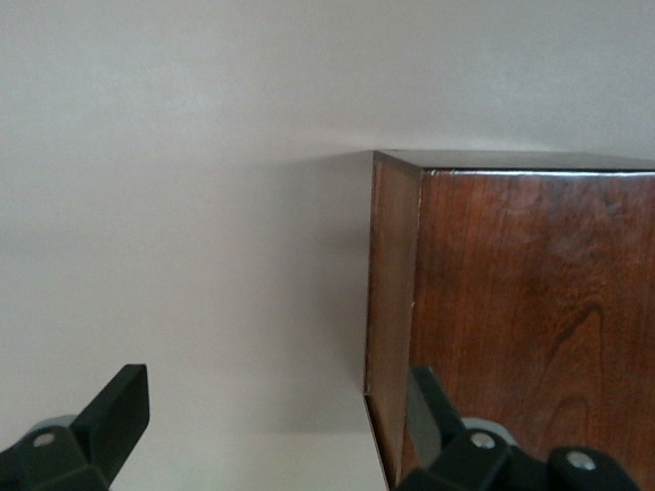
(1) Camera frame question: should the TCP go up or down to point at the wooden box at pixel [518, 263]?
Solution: Up
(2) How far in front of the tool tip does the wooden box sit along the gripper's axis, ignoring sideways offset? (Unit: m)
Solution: 0.199 m
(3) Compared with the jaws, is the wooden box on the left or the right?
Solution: Right
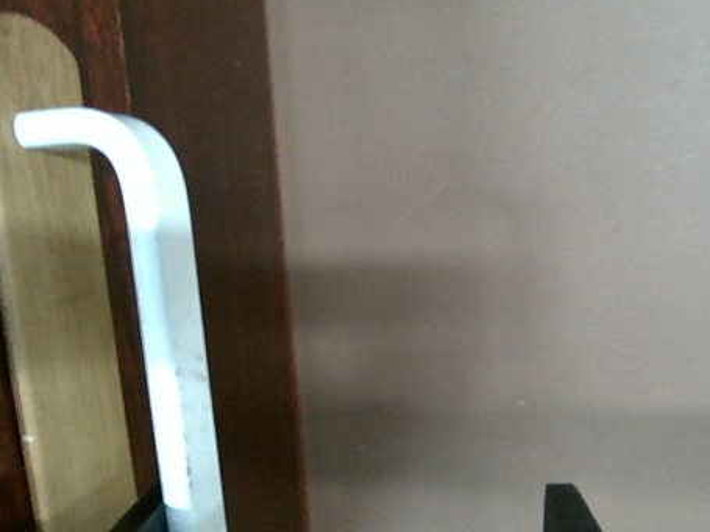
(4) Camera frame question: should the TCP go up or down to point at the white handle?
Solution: Up
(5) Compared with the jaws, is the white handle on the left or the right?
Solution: Left
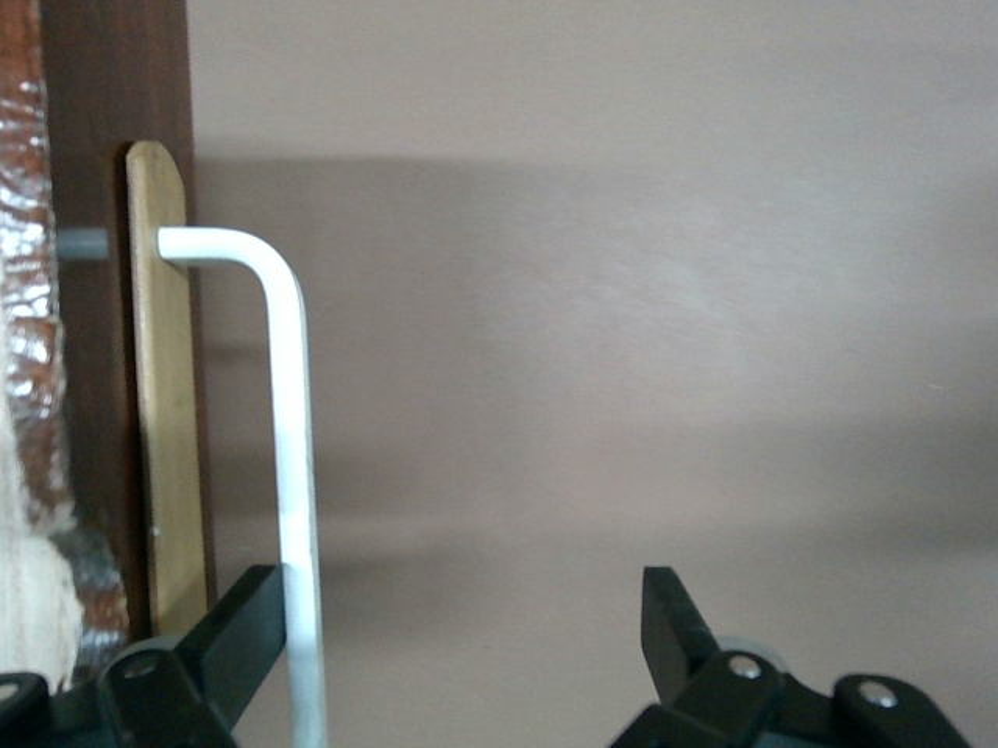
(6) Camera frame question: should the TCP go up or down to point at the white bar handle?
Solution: Up
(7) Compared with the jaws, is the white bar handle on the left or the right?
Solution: Left
